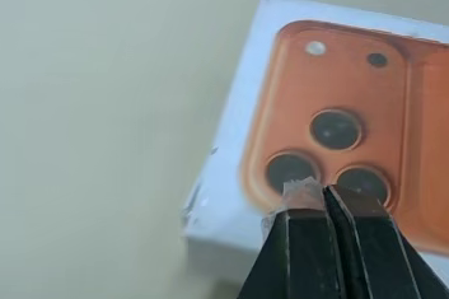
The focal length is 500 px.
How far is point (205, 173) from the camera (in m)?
0.135
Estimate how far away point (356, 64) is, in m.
0.159
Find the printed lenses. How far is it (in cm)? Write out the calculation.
Location: (336, 146)
Edge pixels: (310, 129), (361, 129)
Size in pixels = 361 − 310 = 51 px
Actual size ≈ 1.4 cm
Depth = focal length × actual size ÷ size in pixels = 500 × 1.4 ÷ 51 = 13.7 cm
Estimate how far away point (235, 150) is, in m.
0.138
